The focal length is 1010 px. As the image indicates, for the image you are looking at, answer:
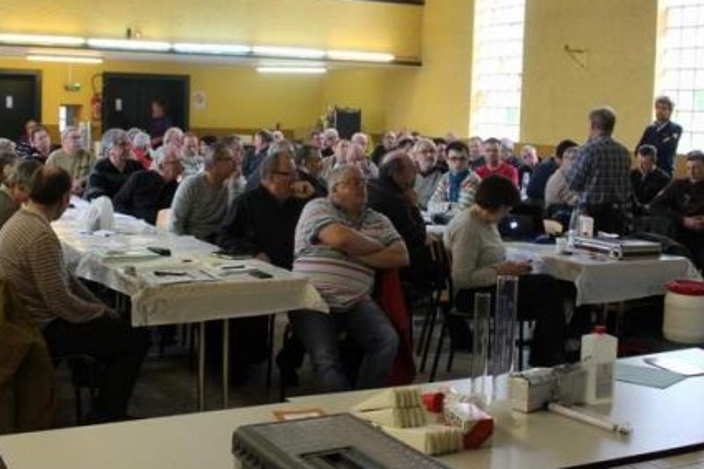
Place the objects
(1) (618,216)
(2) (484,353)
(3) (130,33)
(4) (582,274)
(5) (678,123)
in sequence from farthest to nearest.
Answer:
1. (3) (130,33)
2. (5) (678,123)
3. (1) (618,216)
4. (4) (582,274)
5. (2) (484,353)

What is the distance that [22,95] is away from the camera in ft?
47.7

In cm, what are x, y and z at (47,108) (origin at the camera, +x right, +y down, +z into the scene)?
(-442, -183, 1469)

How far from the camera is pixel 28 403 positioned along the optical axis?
3.96 metres

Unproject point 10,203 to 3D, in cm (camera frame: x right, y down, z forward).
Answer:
(-152, -14, 454)

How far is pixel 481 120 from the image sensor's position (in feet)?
45.0

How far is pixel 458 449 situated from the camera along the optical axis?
2.30 meters

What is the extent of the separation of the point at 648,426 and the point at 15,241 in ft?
8.39

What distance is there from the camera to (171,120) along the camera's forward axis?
15.4 metres

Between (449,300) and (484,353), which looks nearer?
(484,353)

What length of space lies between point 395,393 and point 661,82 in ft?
30.2

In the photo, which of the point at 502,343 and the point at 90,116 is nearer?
the point at 502,343

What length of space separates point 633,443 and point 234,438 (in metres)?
1.07

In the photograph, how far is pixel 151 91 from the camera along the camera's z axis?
15.4 meters

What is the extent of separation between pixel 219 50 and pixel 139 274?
8903 mm

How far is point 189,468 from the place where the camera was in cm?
218

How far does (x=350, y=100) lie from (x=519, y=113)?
3922 mm

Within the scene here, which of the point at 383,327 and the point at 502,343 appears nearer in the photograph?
the point at 502,343

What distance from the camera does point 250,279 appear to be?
4.34 metres

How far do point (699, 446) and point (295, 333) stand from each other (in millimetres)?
2532

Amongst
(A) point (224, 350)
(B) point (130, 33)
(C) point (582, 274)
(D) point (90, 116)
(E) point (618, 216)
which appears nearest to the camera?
(A) point (224, 350)

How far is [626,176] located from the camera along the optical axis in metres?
7.15

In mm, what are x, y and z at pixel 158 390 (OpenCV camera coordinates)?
(-988, 793, 5205)
